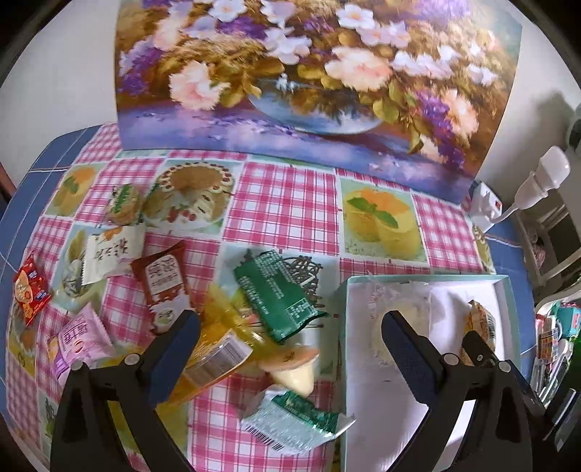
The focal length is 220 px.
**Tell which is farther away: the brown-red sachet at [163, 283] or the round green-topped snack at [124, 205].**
The round green-topped snack.

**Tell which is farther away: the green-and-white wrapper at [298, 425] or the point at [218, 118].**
The point at [218, 118].

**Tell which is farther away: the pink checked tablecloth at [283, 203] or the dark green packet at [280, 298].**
The pink checked tablecloth.

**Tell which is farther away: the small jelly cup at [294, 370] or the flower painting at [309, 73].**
The flower painting.

